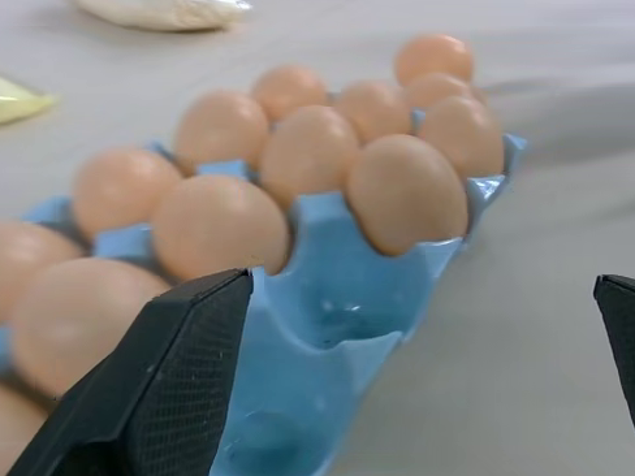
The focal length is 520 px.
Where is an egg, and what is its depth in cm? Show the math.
Location: (405, 190)
Endpoints: (350, 208), (457, 176)
Span in pixels = √((457 - 350)² + (208 - 176)²) = 112 px
Real span ≈ 4.0 cm
Distance = focal length × real span / span in pixels = 520 × 4.0 / 112 = 18.6 cm
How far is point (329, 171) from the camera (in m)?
0.192
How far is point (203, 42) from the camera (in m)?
0.424
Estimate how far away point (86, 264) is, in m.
0.134
